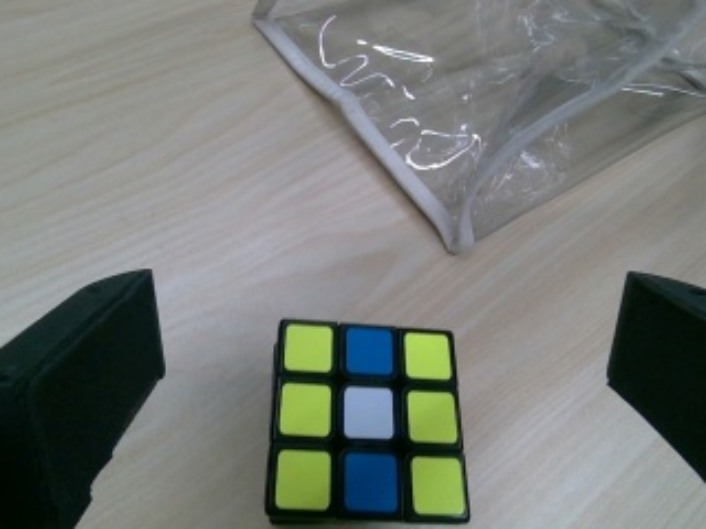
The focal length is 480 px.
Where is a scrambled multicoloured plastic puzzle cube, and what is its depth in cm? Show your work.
Location: (367, 463)
Edge pixels: (272, 420), (460, 420)
Size in pixels = 460 - 272 = 188 px
Actual size ≈ 5.4 cm
Distance = focal length * actual size / size in pixels = 480 * 5.4 / 188 = 13.8 cm
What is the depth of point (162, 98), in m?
0.263
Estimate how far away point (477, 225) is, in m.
0.248
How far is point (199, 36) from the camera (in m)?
0.291
